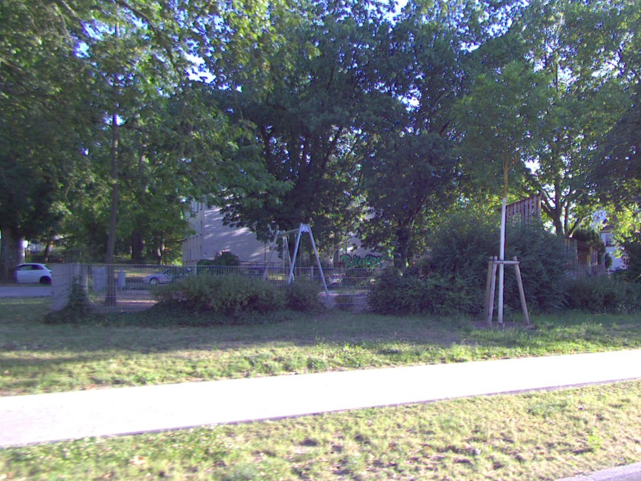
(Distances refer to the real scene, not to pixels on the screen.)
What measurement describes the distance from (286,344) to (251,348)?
1.57ft

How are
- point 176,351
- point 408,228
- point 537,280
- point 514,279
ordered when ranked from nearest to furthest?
point 176,351
point 514,279
point 537,280
point 408,228

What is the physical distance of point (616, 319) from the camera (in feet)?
34.7

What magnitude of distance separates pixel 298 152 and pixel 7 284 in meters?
15.3

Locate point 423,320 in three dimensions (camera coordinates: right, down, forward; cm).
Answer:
(200, 150, 967)

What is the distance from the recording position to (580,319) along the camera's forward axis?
10180 millimetres

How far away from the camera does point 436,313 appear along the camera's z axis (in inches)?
421

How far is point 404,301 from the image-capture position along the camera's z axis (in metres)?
11.6

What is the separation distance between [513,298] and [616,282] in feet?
12.0

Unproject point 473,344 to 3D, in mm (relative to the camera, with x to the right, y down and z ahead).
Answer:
(2468, 1612, 7955)

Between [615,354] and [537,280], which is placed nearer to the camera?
[615,354]

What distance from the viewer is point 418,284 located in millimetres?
11284

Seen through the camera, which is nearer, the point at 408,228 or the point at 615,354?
the point at 615,354

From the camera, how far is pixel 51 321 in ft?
31.9

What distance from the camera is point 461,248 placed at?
1181 cm

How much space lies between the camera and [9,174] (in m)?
24.7

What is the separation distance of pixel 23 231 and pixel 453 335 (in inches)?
1016

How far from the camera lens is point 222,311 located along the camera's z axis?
10.5 m

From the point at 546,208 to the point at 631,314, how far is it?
99.9ft

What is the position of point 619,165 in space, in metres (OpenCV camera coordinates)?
(9.26, -2.27, 14.97)

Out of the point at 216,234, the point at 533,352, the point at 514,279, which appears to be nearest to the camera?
the point at 533,352

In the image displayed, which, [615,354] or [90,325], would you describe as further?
[90,325]

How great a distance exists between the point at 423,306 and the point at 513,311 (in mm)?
2043
